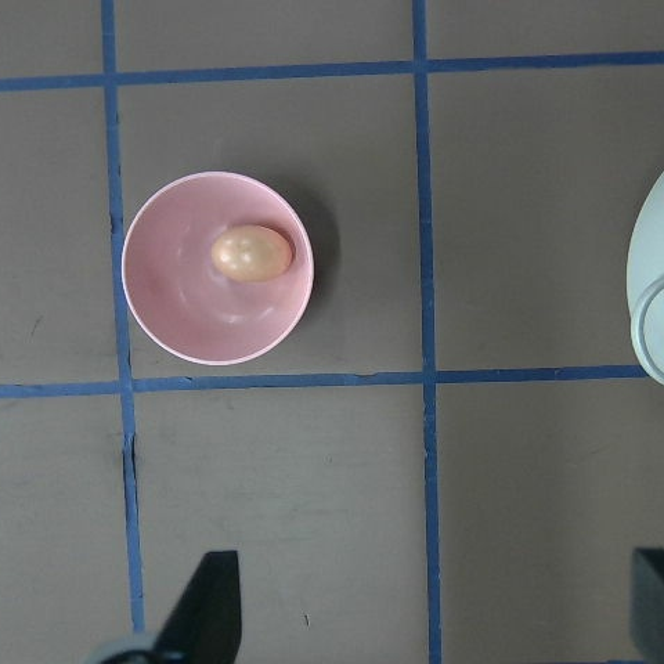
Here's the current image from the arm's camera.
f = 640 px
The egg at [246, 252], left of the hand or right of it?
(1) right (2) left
2
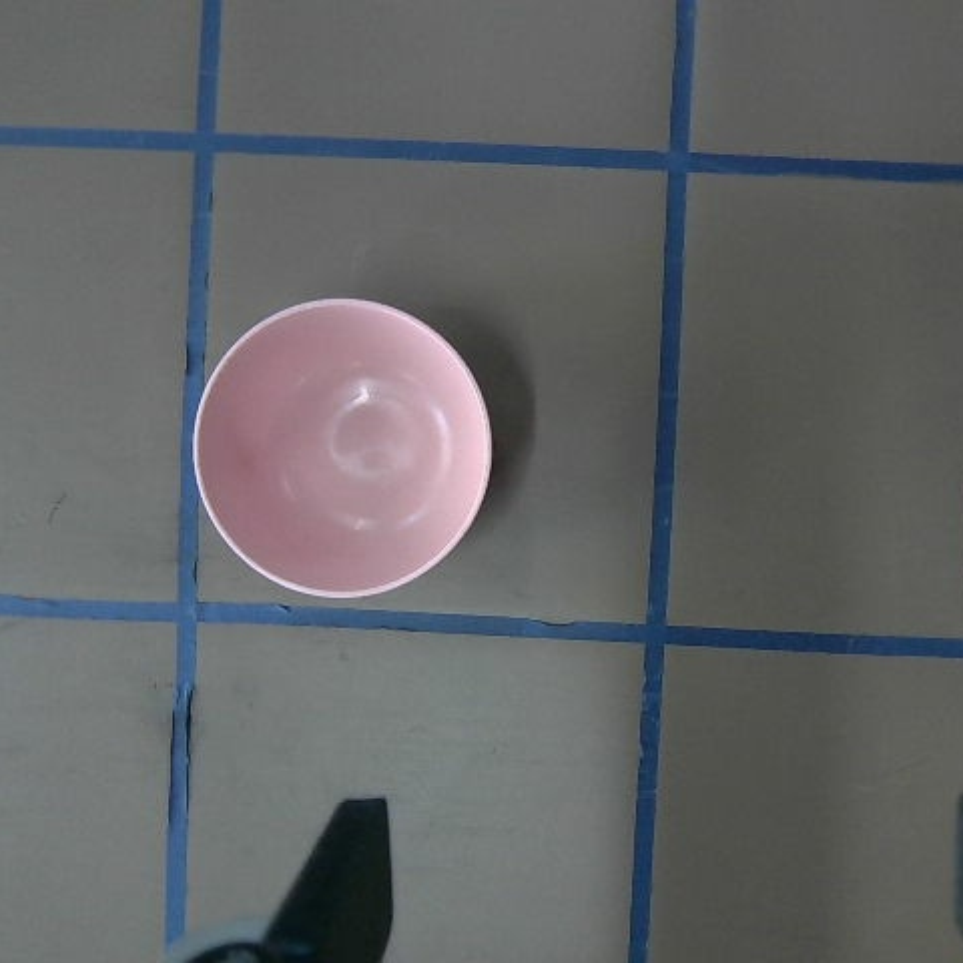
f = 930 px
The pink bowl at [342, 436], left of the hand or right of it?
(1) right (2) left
2
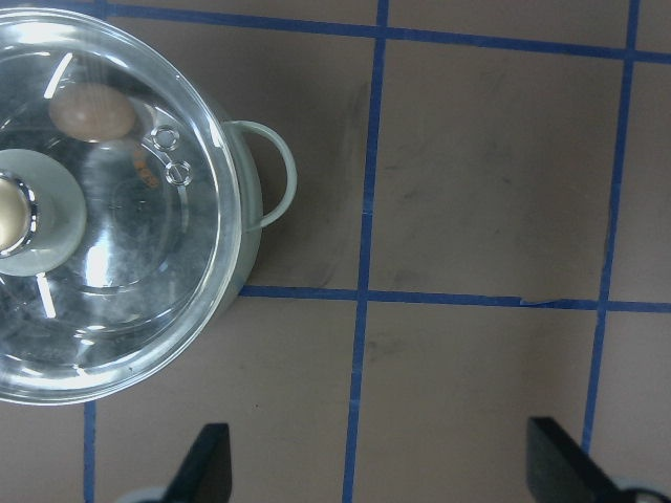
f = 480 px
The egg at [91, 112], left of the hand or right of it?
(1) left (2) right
1
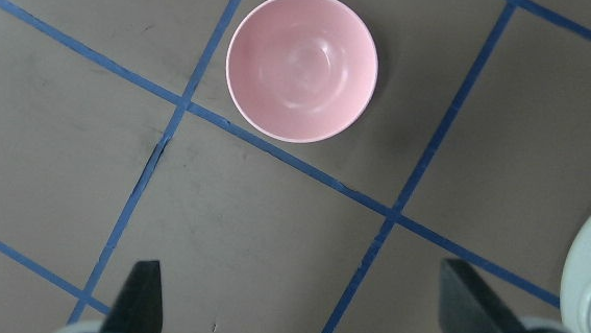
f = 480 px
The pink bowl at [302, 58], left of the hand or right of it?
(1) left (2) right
2
